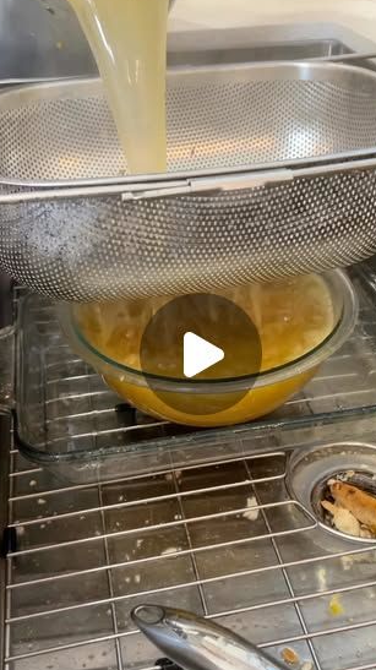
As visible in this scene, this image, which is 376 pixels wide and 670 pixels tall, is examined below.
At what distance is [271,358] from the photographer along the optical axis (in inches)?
20.4

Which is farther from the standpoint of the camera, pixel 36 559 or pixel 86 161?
pixel 86 161

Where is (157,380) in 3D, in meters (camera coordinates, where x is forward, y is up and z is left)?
(0.49, -0.03, 0.02)

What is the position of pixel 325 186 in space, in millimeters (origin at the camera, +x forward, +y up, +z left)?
(461, 92, -85)

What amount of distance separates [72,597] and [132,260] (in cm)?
21

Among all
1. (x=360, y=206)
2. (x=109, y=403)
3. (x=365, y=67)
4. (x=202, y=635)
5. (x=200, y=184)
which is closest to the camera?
(x=202, y=635)

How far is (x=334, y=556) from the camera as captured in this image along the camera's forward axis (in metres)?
0.47

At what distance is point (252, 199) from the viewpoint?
1.46ft

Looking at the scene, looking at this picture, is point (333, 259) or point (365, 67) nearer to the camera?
point (333, 259)

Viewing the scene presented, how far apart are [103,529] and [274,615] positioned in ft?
0.42

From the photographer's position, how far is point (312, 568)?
0.46 meters

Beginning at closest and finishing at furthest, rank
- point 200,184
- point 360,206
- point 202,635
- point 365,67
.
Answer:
1. point 202,635
2. point 200,184
3. point 360,206
4. point 365,67

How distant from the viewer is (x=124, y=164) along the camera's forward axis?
2.23ft

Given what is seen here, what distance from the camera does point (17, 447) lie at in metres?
0.50

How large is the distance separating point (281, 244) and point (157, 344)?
0.39ft

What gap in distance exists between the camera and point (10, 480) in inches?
20.6

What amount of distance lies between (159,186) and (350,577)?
27cm

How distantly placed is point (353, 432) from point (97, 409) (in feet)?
0.63

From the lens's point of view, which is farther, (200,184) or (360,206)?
(360,206)

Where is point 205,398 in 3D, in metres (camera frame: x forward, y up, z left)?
(0.49, -0.04, -0.01)

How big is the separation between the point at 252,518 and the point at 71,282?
0.20m

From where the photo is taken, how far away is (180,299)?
1.83 feet

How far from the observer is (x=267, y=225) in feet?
1.51
